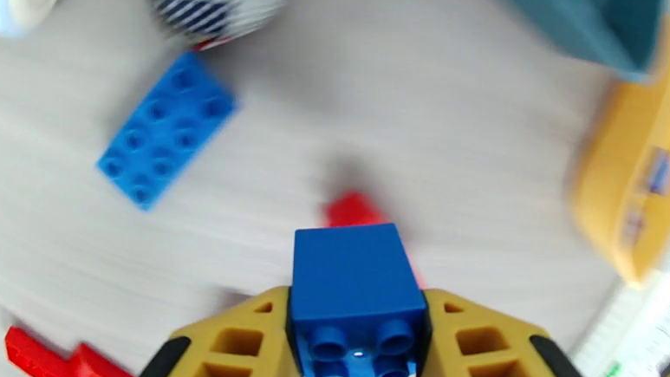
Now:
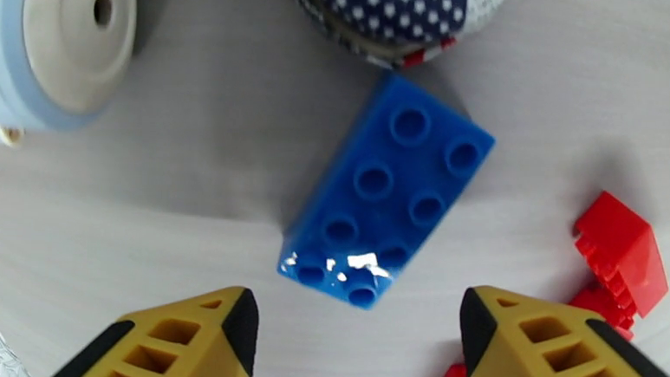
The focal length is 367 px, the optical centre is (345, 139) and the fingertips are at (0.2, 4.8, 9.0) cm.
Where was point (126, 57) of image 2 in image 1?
[53, 3]
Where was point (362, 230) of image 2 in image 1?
[145, 145]
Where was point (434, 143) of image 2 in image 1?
[197, 98]
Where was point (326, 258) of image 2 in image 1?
[124, 162]
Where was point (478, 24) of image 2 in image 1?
[237, 32]
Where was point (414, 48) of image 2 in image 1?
[202, 40]
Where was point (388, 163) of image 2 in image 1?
[166, 104]
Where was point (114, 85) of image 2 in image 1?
[42, 19]
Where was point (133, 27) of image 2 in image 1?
out of view
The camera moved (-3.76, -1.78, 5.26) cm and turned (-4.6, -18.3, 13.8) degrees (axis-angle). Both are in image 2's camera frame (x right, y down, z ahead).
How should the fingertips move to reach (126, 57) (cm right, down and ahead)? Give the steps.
In image 1: (53, 3)
Lens distortion: too large to triangulate
Estimated depth ≈ 7.9 cm
Right of the camera ≈ -5.6 cm
Down from the camera ≈ -2.1 cm
From the fingertips = (right, down, depth) - fingertips = (-5.6, -2.1, 7.9) - (0.2, 4.8, 9.0) = (-5.8, -6.9, -1.1) cm
Between the fingers? no
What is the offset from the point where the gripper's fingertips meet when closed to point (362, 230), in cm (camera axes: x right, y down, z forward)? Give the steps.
In image 1: (145, 145)
Lens distortion: too large to triangulate
Estimated depth ≈ 8.7 cm
Right of the camera = (x - centre x) × depth / focal length = (362 - 345) × 8.7 / 367 = 0.4 cm
Down from the camera = (y - centre y) × depth / focal length = (230 - 139) × 8.7 / 367 = 2.2 cm
From the fingertips = (right, down, depth) - fingertips = (0.4, 2.2, 8.7) - (0.2, 4.8, 9.0) = (0.2, -2.6, -0.3) cm
Between the fingers? no
